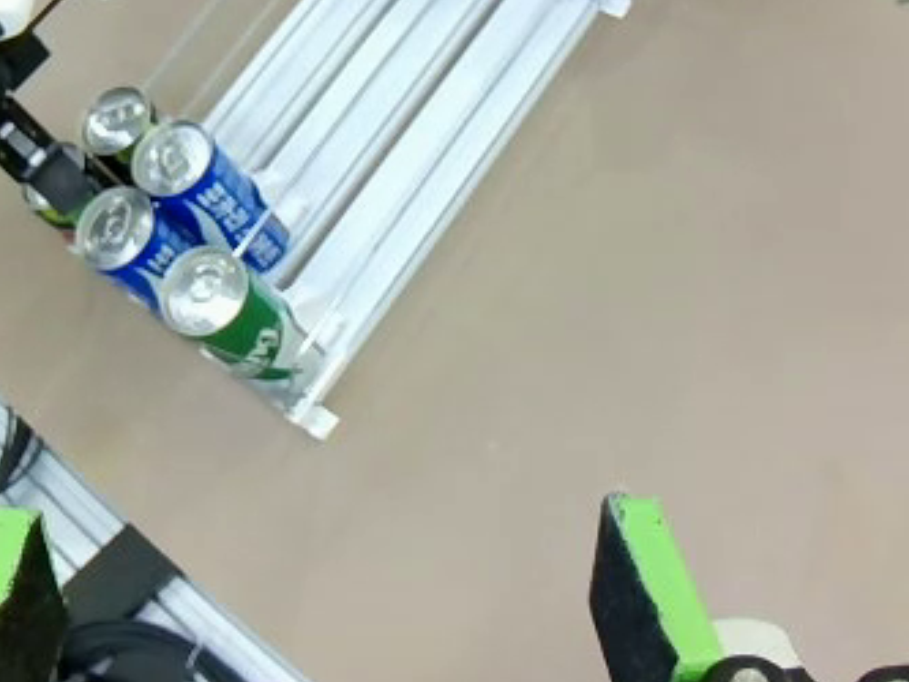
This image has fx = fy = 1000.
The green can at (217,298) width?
about 5.1 centimeters
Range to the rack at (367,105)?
about 71.7 centimeters
